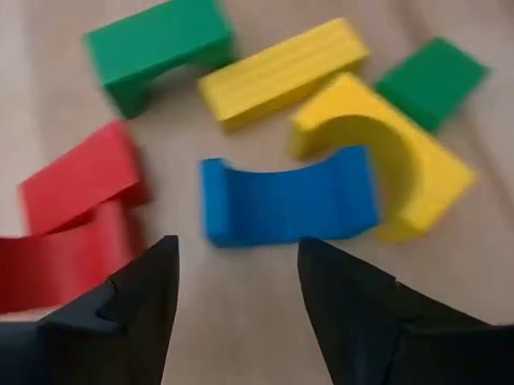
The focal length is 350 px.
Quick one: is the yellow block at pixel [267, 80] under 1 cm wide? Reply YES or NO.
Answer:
NO.
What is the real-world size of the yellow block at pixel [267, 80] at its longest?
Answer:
7.3 cm.
